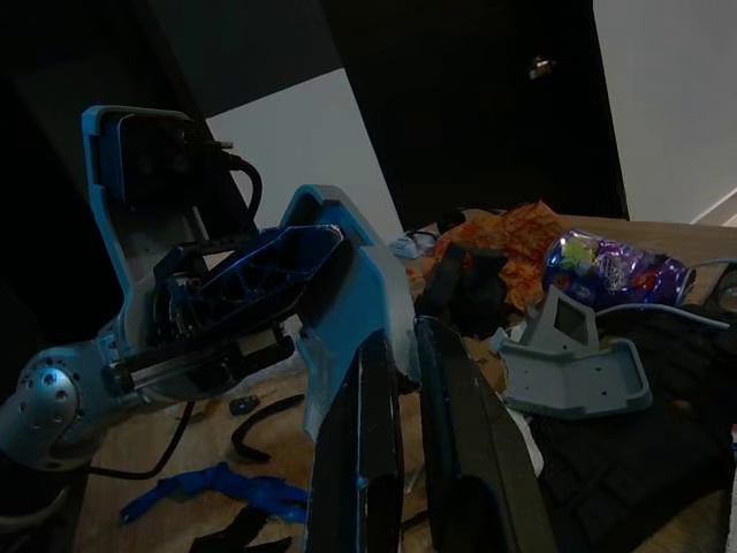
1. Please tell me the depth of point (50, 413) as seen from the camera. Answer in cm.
Roughly 23.9 centimeters.
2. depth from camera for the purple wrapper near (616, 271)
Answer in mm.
The camera is 353 millimeters from the purple wrapper near (616, 271).
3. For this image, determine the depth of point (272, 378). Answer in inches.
Maybe 19.4 inches.
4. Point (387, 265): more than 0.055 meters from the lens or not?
Yes.
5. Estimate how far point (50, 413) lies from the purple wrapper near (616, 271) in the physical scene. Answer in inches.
Just about 14.8 inches.
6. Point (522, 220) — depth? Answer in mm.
Estimated at 474 millimeters.
